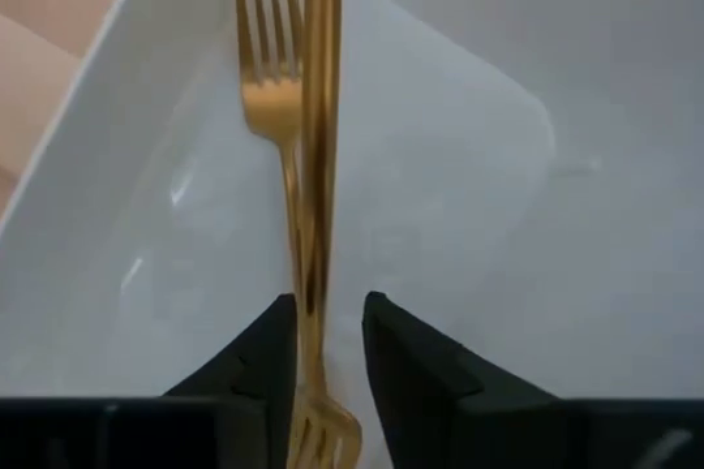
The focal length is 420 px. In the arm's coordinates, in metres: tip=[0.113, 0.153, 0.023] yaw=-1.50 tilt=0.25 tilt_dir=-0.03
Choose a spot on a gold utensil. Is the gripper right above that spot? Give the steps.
Gold utensil: at (325, 425)
Spot straight below the gripper: (323, 279)
Offset right in the image: about 0.001 m
Offset up in the image: about -0.052 m
Image right, in the arm's axes = (cos(yaw), sin(yaw)) = (cos(-1.50), sin(-1.50)) = (0.071, -0.997)
Image up, in the arm's axes = (-sin(yaw), cos(yaw)) = (0.997, 0.071)
Move = offset right * image right + offset up * image up = 0.001 * (0.071, -0.997) + (-0.052) * (0.997, 0.071) = (-0.052, -0.005) m
Goal = tip + move = (0.113, 0.153) + (-0.052, -0.005) = (0.061, 0.148) m
Length of the move = sqrt((-0.052)^2 + (-0.005)^2) = 0.052 m
Lined up (within 0.02 m)? 0.052 >= 0.02, so no
